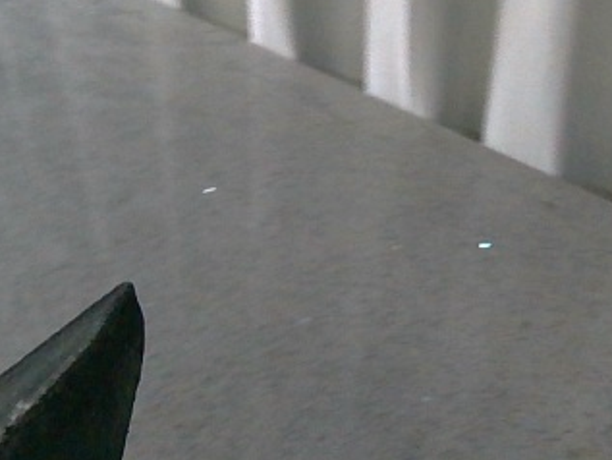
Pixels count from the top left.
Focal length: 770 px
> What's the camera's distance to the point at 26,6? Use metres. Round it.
roughly 0.95 metres
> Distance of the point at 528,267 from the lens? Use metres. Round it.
roughly 0.57 metres
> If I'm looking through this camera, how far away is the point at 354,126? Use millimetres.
roughly 729 millimetres
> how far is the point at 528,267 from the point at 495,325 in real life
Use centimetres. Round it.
roughly 7 centimetres
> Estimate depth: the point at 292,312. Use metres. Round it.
roughly 0.53 metres
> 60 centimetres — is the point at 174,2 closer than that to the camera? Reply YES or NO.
NO
